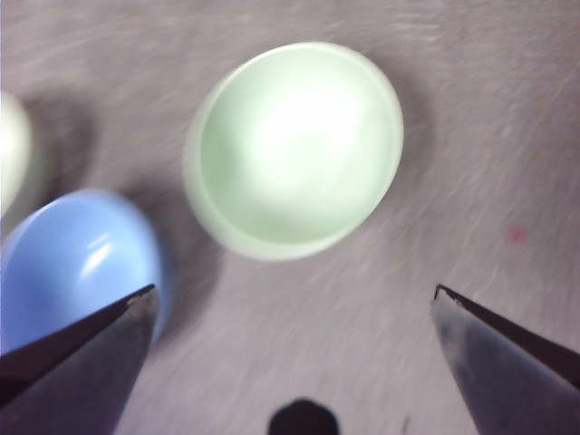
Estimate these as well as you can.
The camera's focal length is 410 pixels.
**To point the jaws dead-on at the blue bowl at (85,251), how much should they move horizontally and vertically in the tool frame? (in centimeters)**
left 17 cm; down 7 cm

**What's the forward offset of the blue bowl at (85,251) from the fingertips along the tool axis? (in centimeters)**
approx. 18 cm

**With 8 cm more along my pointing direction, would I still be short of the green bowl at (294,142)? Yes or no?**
yes

